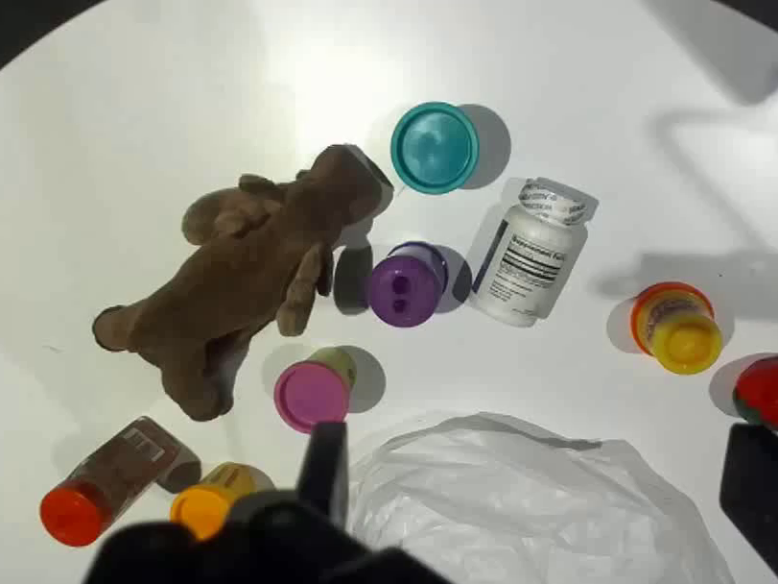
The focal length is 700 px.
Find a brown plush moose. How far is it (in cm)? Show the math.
Location: (264, 227)
Opposite edges: (160, 370), (349, 147)
Apparent size = sqrt((349 - 160)^2 + (370 - 147)^2) = 292 px
Actual size ≈ 18.6 cm
Distance from the camera = focal length * actual size / apparent size = 700 * 18.6 / 292 = 44.6 cm
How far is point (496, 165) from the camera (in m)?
0.448
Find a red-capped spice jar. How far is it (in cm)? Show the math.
Location: (115, 474)
Opposite edges: (48, 530), (172, 436)
Apparent size = sqrt((172 - 48)^2 + (530 - 436)^2) = 156 px
Actual size ≈ 11.1 cm
Distance from the camera = focal length * actual size / apparent size = 700 * 11.1 / 156 = 49.8 cm
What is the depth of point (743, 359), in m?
0.461
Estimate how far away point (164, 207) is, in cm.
49.4
